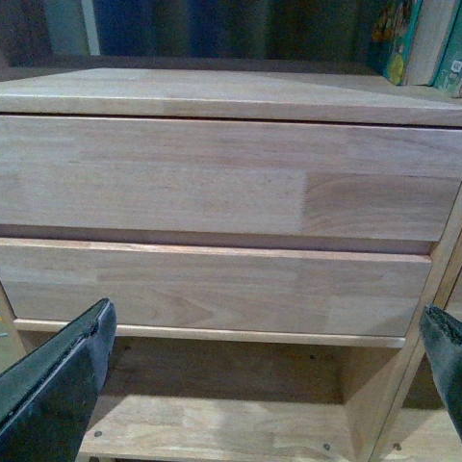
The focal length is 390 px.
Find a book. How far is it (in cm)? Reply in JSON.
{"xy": [437, 14], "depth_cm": 41.2}
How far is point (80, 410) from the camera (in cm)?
8.4
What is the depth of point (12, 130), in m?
0.402
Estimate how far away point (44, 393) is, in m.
0.070
